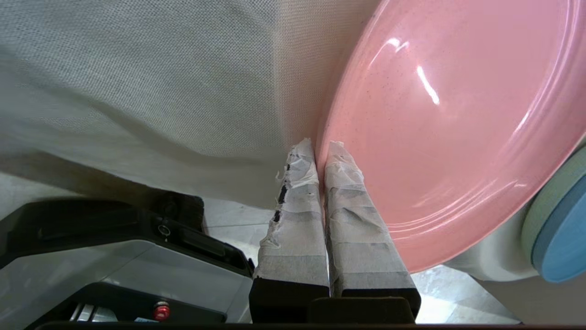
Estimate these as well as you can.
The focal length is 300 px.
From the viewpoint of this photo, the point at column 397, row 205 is 181 millimeters away.
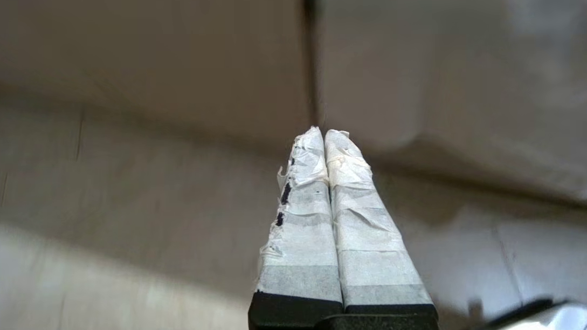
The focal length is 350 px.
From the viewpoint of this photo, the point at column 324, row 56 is 392 millimeters away.
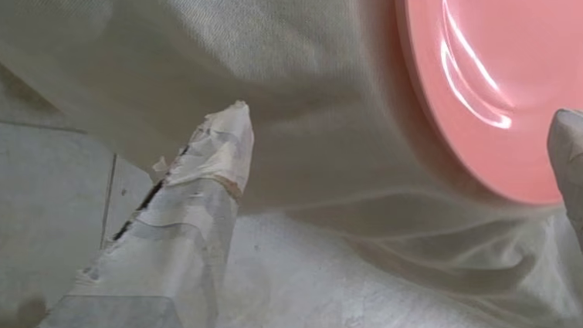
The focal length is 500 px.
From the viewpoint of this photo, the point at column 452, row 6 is 189 millimeters away.
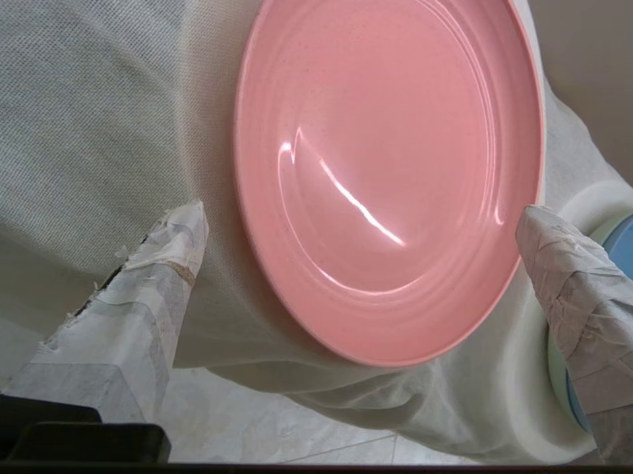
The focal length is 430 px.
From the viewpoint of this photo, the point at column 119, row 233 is 150 millimeters away.
